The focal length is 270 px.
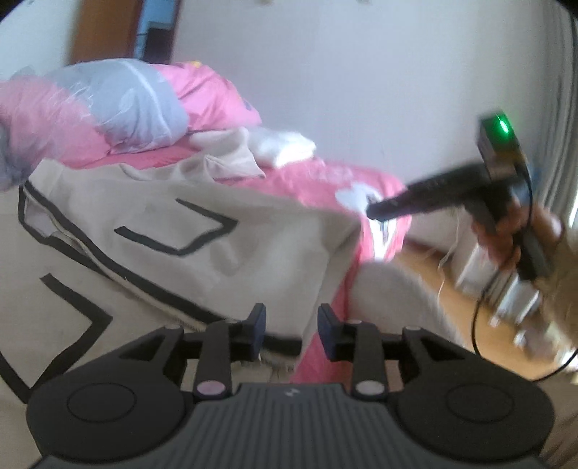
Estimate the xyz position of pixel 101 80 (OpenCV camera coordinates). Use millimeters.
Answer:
(-426, -376, 406)

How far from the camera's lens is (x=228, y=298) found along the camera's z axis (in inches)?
9.30

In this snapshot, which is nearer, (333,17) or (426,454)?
(426,454)

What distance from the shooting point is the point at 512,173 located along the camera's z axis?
7.50 inches

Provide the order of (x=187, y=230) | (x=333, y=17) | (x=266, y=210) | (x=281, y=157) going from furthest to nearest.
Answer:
1. (x=333, y=17)
2. (x=281, y=157)
3. (x=266, y=210)
4. (x=187, y=230)

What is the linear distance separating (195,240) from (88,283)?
138 millimetres

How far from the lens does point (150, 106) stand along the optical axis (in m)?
0.54

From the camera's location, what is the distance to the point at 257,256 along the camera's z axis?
291 mm

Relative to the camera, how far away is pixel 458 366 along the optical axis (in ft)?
0.20

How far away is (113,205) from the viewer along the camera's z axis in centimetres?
34.6

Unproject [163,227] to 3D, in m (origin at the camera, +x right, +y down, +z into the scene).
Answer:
(-0.166, -0.025, 0.324)

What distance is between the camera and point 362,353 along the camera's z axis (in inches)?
3.08

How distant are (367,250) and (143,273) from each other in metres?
0.32

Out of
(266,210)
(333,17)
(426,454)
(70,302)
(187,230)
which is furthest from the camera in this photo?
(333,17)

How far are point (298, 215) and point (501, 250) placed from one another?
26.5cm

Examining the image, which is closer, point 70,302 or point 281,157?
point 70,302

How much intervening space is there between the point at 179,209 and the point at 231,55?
5.310 feet

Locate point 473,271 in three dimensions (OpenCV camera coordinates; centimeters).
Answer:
(104.0, 14.6, 126.6)

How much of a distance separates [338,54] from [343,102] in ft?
0.99

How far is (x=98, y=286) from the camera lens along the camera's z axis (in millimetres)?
218

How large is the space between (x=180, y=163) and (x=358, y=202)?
0.36 m

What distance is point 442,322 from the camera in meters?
0.27

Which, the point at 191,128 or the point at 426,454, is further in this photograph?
the point at 191,128
